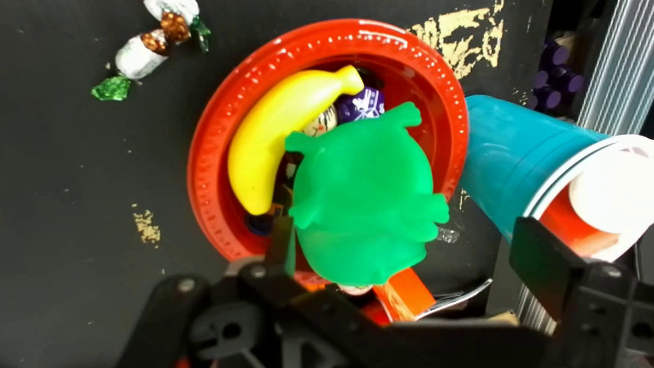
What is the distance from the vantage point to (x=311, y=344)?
0.290 feet

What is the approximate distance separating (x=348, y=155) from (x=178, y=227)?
0.157 meters

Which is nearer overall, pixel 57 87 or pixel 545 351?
pixel 545 351

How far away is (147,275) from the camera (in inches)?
11.78

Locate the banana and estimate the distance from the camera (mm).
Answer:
(266, 136), 206 mm

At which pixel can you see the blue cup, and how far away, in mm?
[521, 158], 217 mm

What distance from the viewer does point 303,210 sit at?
0.613ft

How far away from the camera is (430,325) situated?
9.6 cm

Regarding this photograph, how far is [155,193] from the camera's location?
10.56 inches

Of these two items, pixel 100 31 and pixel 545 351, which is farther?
pixel 100 31

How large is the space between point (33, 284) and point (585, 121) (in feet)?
1.345

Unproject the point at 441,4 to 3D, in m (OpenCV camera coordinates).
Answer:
(0.075, -0.117, 0.264)

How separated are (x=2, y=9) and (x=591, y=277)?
0.268m

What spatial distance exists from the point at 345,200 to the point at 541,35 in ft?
0.727

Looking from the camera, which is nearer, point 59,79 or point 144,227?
point 59,79

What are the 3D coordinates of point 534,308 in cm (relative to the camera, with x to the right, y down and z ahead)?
(19.9, 12.0, 38.6)

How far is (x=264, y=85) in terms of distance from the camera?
200mm

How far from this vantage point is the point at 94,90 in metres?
0.222

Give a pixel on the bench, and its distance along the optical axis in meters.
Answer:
[55, 207], 0.252 meters

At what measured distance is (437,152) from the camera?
254 millimetres

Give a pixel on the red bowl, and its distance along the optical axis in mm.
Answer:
(208, 158), 208 mm
